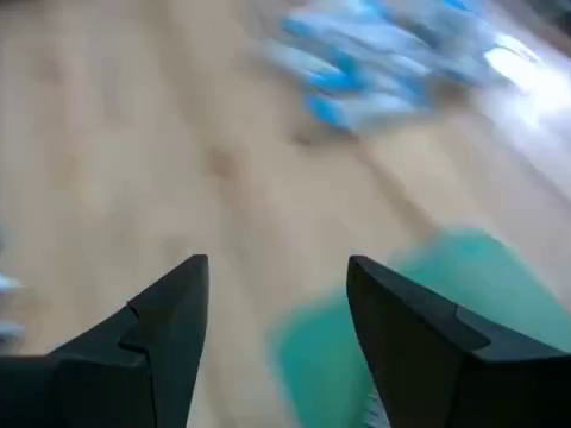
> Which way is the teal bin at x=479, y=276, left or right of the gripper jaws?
right
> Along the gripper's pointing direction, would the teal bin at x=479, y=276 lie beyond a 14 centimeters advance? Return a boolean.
false
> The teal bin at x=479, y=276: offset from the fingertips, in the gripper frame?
right 10.9 centimeters, down 4.7 centimeters, forward 8.2 centimeters
